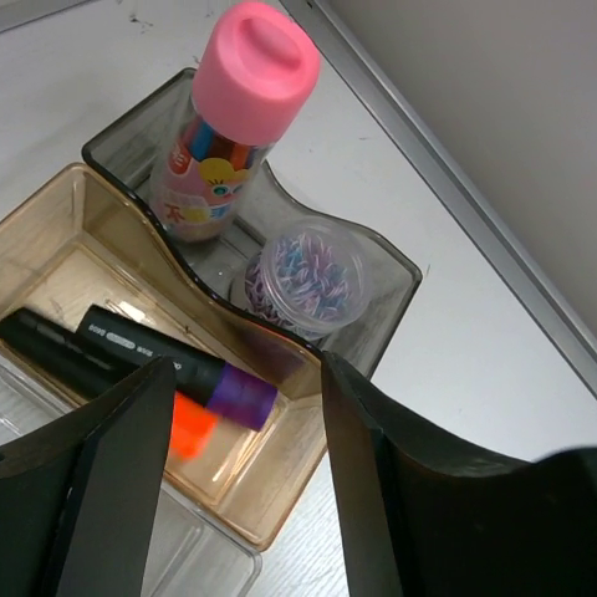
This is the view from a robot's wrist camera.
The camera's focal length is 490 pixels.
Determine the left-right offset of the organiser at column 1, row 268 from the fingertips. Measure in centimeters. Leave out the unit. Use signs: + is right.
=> -10.7
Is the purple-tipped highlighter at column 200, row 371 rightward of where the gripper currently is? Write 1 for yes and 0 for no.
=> 0
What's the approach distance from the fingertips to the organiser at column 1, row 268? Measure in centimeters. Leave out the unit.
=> 6.5
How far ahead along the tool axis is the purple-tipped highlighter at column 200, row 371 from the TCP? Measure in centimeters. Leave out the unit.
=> 5.2
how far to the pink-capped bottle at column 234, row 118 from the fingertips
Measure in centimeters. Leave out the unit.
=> 9.4
